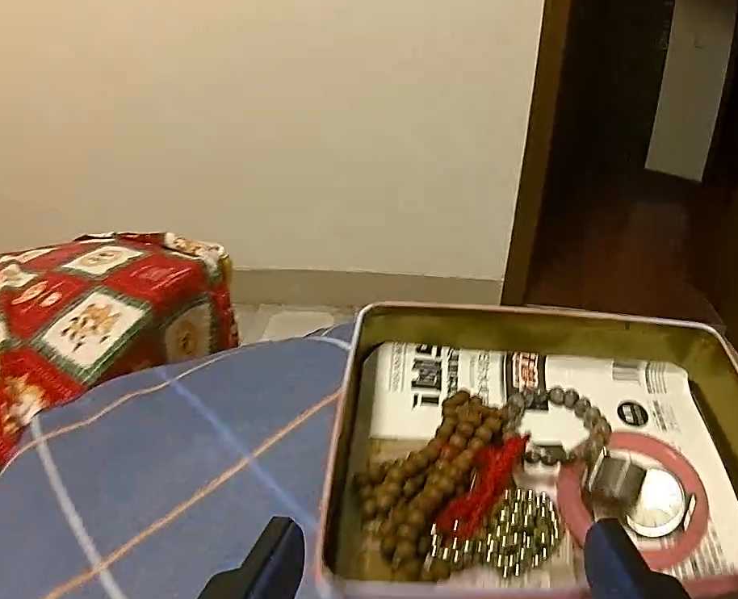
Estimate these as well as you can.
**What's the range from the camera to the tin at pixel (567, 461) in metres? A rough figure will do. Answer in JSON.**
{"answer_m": 0.20}

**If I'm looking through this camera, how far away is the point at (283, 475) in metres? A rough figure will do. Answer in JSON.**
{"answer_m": 0.22}

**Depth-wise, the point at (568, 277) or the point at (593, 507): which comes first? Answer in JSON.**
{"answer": "point at (593, 507)"}

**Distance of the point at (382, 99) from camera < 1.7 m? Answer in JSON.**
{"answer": true}

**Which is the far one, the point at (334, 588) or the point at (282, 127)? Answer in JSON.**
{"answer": "point at (282, 127)"}

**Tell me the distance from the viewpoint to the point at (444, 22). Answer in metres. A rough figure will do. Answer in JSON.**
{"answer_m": 1.04}

